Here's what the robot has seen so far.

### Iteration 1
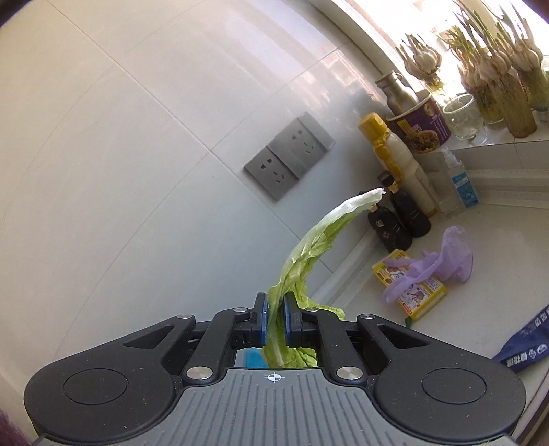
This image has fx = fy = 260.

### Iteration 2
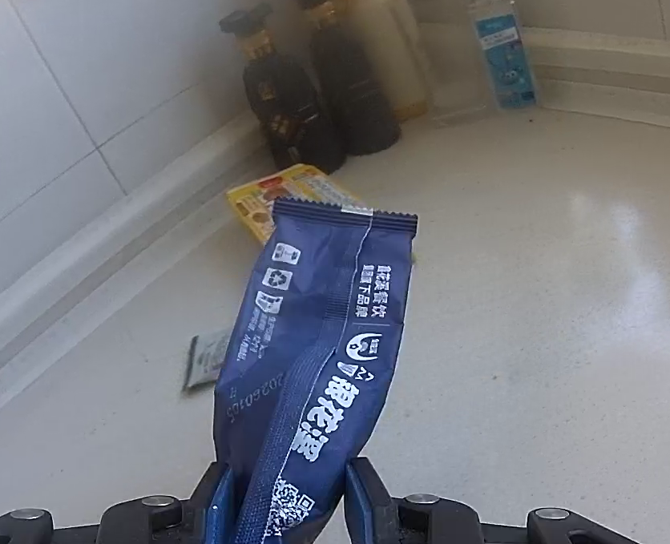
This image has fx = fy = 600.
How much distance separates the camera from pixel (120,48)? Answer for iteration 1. ~345 millimetres
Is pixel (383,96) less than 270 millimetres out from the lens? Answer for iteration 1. No
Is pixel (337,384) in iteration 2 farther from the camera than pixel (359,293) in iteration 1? No
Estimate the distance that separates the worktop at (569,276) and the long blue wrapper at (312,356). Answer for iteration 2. ~218 millimetres
